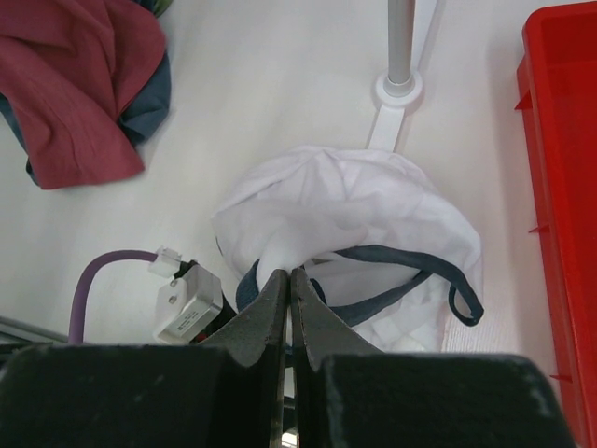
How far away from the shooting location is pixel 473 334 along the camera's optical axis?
382 millimetres

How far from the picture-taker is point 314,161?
37.2 centimetres

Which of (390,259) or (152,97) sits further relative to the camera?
(152,97)

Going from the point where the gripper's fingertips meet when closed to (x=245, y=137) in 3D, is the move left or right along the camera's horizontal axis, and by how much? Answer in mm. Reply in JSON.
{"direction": "left", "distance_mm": 66}

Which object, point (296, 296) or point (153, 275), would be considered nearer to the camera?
point (296, 296)

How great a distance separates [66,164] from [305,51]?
1.151 feet

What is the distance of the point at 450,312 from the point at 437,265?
3.77 inches

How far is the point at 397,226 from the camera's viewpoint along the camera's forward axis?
34.6 cm

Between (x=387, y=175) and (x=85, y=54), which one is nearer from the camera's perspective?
(x=387, y=175)

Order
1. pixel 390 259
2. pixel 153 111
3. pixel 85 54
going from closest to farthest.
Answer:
pixel 390 259 → pixel 85 54 → pixel 153 111

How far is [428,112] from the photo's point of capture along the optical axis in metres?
0.44

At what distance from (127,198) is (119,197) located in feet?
0.04

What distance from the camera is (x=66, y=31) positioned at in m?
0.41

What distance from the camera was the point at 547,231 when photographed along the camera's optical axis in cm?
36.7

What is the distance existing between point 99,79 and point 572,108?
22.12 inches

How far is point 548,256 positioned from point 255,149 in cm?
35.3

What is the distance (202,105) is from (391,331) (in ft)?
1.25

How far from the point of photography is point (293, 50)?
498 millimetres

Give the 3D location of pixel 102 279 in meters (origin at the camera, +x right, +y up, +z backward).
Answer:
(-0.256, -0.068, -0.474)

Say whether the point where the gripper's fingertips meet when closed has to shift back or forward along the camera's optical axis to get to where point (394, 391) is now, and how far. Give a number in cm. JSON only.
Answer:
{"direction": "back", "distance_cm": 11.7}

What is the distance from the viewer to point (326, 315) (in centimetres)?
9.6

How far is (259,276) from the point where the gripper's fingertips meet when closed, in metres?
0.01

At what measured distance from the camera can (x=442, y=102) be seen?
443 millimetres

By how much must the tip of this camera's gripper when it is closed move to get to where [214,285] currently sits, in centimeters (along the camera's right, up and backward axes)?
(-6.1, -2.4, -13.0)

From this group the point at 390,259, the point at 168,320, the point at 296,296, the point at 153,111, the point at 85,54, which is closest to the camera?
the point at 296,296

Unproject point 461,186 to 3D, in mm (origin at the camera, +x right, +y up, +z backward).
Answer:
(187, 47, -418)

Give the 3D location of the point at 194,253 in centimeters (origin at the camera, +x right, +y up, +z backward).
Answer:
(-13.0, -3.3, -45.9)
